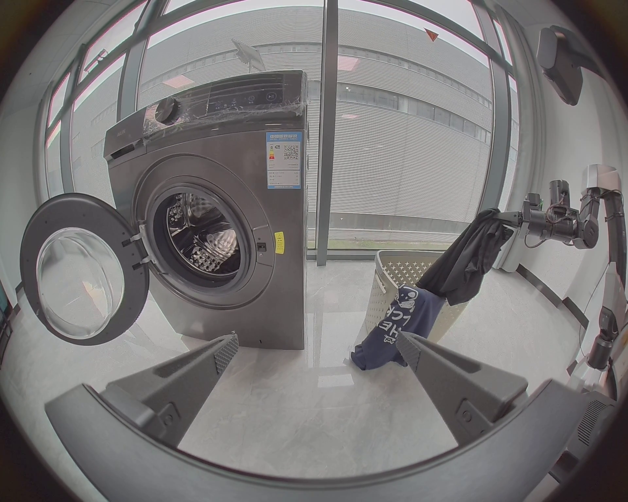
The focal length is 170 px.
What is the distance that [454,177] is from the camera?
1.046m

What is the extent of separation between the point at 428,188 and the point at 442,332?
3.390 feet

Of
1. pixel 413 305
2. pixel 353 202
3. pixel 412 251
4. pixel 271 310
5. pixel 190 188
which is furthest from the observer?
pixel 353 202

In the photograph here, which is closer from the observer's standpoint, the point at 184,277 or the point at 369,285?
the point at 184,277

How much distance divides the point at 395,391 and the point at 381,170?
3.929 feet

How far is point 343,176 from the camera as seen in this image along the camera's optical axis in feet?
3.433

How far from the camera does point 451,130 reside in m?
0.867

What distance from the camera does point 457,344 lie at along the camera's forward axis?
0.581 meters

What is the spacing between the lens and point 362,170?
3.378ft

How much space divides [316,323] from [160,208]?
73.2cm

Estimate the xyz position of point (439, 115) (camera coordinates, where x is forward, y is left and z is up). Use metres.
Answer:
(0.821, -0.886, 0.958)

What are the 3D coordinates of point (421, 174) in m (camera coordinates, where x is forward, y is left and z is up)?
(1.042, -0.780, 0.550)

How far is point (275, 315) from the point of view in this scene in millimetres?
499

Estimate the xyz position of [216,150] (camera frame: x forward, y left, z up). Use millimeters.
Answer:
(282, 195, 200)

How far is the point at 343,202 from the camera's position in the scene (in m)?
1.135

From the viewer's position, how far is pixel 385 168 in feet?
3.364

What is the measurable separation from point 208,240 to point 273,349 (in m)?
0.553

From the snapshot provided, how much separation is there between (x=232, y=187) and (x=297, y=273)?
0.816ft

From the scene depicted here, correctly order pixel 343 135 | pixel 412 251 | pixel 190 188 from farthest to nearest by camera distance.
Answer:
pixel 343 135 → pixel 412 251 → pixel 190 188

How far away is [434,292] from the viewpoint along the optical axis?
43.8 centimetres

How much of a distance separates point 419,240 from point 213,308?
4.950 feet

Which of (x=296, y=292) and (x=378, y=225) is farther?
(x=378, y=225)
